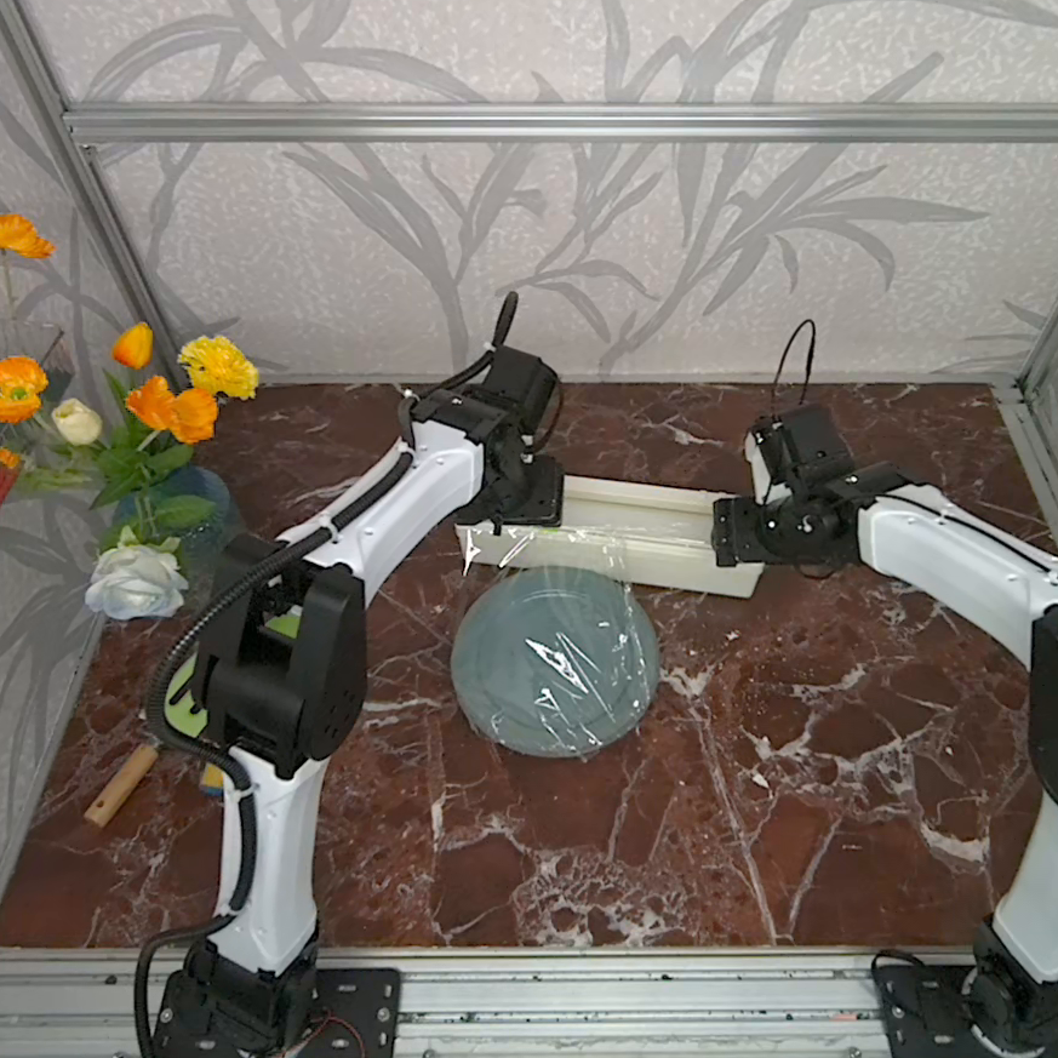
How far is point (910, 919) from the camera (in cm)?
80.6
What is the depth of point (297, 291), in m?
1.157
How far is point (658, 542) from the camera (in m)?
0.969
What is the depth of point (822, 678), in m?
0.955
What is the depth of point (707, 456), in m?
1.156
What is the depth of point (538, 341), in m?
1.221
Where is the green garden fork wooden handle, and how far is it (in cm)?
(132, 770), 87.0 cm
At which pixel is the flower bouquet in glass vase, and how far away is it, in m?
(144, 465), 0.854 m
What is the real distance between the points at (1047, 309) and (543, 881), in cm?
95.5
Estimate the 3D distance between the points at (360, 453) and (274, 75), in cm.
45.6
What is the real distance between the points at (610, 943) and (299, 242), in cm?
84.6
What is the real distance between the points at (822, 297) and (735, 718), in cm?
56.8
